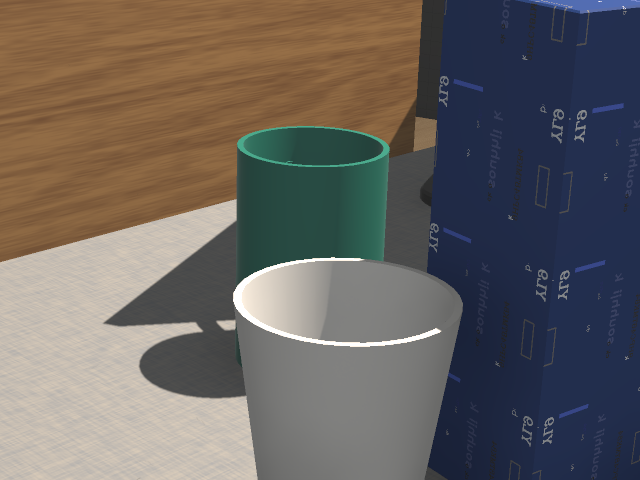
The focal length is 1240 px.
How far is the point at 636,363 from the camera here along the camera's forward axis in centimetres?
50.9

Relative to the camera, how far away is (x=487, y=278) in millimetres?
490

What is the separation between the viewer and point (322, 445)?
450 millimetres

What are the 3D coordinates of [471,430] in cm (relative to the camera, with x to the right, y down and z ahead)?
(6.3, 7.9, 51.5)

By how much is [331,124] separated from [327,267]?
748 millimetres

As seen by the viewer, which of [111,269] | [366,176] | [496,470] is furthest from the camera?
[111,269]

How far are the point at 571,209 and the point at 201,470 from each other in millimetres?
198

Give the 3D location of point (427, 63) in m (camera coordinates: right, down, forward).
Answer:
(0.328, -0.538, 3.792)

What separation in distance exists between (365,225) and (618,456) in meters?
0.16

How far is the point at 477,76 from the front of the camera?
1.557 ft

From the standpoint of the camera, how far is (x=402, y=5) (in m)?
1.28

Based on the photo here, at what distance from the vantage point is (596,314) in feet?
1.58

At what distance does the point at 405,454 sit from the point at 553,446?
0.07 m

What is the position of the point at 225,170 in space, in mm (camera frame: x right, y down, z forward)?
(-88, -65, 1156)

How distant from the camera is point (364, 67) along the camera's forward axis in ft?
4.13

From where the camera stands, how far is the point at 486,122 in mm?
475

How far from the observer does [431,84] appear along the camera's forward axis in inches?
149.82

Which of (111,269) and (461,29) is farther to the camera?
(111,269)

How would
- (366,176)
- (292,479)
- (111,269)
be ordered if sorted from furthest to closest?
(111,269)
(366,176)
(292,479)

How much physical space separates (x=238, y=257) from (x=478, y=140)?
178mm

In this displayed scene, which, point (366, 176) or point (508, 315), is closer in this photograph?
point (508, 315)

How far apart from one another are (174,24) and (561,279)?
2.202 ft

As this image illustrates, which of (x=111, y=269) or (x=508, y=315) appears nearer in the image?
(x=508, y=315)
